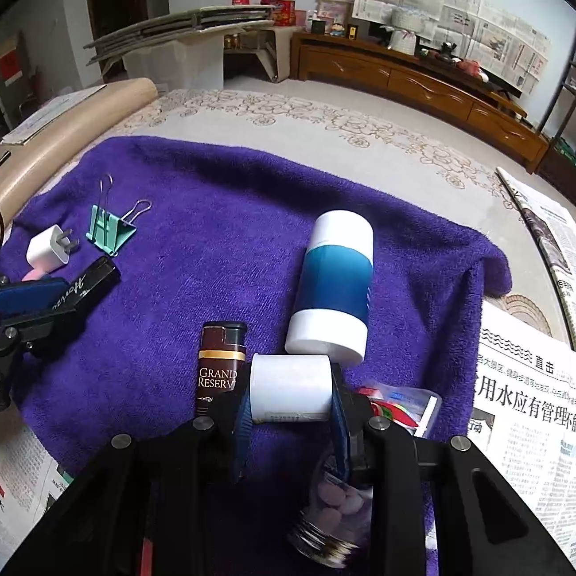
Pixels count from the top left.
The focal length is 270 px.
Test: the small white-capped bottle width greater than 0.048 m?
no
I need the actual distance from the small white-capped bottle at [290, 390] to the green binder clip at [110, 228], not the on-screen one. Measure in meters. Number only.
0.159
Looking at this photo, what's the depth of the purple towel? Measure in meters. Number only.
0.180
